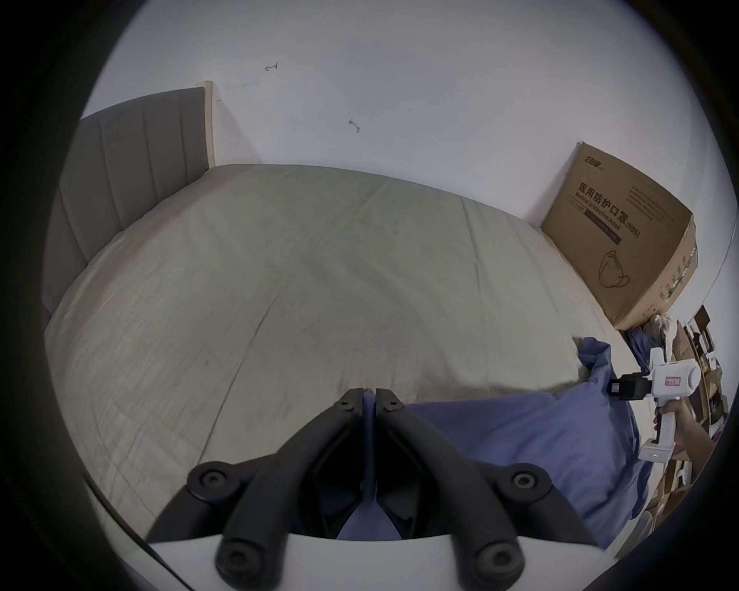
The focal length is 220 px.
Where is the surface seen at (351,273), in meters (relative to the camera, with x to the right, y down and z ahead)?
(-0.026, -0.033, 0.314)

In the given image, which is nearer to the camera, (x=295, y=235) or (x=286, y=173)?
(x=295, y=235)

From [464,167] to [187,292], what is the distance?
91.1 centimetres

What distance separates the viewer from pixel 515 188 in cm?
72.2

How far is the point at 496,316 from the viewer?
0.31m

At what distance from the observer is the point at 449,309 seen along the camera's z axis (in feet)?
0.98

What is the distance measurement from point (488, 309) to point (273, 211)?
45.1 cm

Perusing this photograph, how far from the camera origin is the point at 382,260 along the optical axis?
349 millimetres

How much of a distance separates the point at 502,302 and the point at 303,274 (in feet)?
1.08

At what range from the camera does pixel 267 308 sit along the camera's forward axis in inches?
9.68

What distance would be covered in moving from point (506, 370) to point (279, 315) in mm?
296

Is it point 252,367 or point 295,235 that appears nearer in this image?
point 252,367

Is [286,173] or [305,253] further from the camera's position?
[286,173]

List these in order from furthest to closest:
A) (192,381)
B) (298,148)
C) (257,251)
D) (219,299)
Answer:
1. (298,148)
2. (257,251)
3. (219,299)
4. (192,381)

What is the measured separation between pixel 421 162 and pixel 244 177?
0.62m

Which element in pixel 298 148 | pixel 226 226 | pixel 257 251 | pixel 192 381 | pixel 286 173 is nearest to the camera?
pixel 192 381

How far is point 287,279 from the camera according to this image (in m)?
0.28

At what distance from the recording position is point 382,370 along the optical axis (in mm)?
220

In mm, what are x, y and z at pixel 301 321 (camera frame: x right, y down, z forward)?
(-79, 29, 243)

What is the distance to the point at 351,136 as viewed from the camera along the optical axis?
63.9cm

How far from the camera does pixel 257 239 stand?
0.33 m

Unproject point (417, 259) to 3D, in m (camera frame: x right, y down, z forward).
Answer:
(0.082, -0.063, 0.369)

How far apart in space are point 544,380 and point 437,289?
220mm
